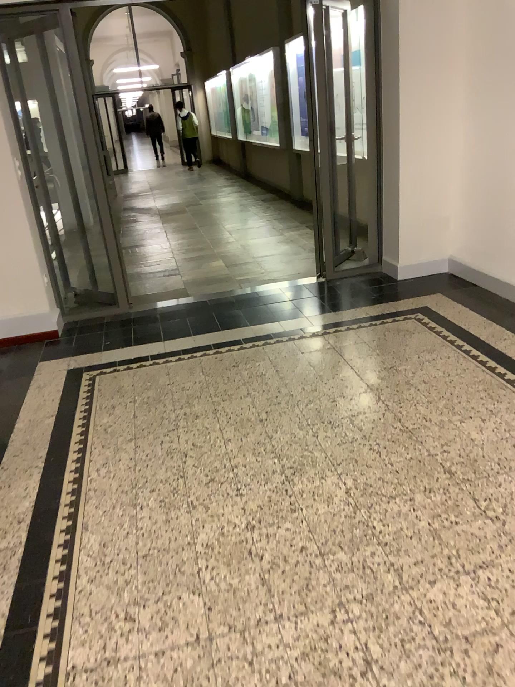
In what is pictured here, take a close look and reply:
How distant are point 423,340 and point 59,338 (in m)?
2.54

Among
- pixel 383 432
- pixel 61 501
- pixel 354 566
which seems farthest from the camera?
pixel 383 432

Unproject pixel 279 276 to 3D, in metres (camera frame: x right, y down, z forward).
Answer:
(0.20, -0.52, 4.98)

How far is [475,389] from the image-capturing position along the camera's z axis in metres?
2.83

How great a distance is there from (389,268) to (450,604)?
10.9 feet

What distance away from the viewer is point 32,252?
13.3 ft

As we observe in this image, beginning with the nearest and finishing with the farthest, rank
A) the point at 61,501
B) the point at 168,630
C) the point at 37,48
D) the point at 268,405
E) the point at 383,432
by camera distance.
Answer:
the point at 168,630 → the point at 61,501 → the point at 383,432 → the point at 268,405 → the point at 37,48

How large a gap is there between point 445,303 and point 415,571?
2.54 meters

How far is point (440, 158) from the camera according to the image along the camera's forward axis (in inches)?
169

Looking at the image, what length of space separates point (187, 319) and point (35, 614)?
2.65 metres

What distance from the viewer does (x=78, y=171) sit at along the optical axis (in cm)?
416

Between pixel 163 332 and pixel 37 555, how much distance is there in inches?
86.0

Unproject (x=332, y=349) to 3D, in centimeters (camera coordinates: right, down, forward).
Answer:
(46, 8, 346)

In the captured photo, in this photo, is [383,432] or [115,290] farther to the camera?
[115,290]

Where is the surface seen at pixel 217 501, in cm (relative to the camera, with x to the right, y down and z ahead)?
(-15, 64, 219)

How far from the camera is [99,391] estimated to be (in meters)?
3.25

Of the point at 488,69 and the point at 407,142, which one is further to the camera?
the point at 407,142

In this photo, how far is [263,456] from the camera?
2.45m

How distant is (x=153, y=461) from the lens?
2.51 m

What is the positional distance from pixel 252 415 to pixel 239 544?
912 millimetres

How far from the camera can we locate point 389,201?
4453mm

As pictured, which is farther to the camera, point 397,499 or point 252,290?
point 252,290

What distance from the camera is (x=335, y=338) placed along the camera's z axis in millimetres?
3607
